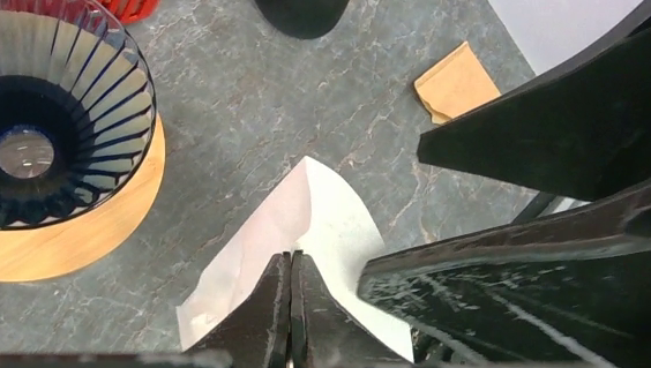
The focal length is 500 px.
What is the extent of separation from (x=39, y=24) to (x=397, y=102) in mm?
367

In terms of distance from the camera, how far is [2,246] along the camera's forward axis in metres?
0.192

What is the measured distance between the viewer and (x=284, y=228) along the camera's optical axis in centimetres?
14.9

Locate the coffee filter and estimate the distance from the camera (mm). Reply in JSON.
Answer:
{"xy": [323, 215], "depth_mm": 148}

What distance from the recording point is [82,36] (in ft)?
0.648

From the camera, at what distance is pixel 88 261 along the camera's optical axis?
0.677ft

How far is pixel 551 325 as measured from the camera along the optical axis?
0.126 meters

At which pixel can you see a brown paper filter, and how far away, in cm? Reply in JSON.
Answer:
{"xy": [456, 82], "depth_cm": 54.9}

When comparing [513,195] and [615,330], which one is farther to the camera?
[513,195]

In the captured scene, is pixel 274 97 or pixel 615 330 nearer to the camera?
pixel 615 330

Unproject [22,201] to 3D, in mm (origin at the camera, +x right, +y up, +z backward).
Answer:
(-122, -7, -193)

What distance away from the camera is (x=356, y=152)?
468mm

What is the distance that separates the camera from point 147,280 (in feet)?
1.150

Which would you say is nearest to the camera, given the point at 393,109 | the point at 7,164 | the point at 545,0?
the point at 7,164

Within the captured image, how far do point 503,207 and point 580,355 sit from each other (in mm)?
435

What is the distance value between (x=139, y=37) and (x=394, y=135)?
0.816ft

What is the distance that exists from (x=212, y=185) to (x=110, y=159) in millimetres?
201

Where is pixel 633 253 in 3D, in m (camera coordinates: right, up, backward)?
(0.063, -0.014, -0.105)

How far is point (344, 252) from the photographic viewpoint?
152mm
